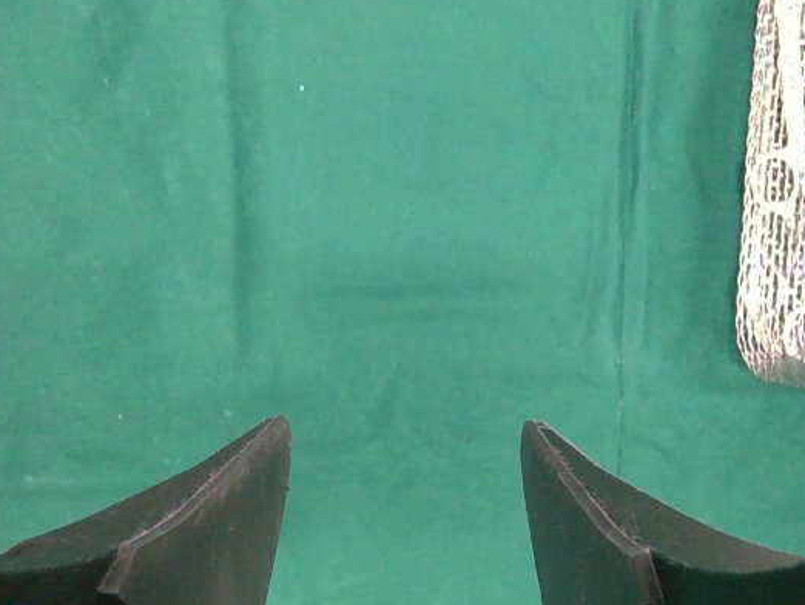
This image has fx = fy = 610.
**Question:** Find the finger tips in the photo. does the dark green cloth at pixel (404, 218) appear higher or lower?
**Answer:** The dark green cloth at pixel (404, 218) is higher in the photo.

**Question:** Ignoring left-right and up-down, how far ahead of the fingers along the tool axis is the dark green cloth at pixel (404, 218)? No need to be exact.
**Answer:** Estimated 0.13 metres.

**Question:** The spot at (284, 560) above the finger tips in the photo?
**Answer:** No.

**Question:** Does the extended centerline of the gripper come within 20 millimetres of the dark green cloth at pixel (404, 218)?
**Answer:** no

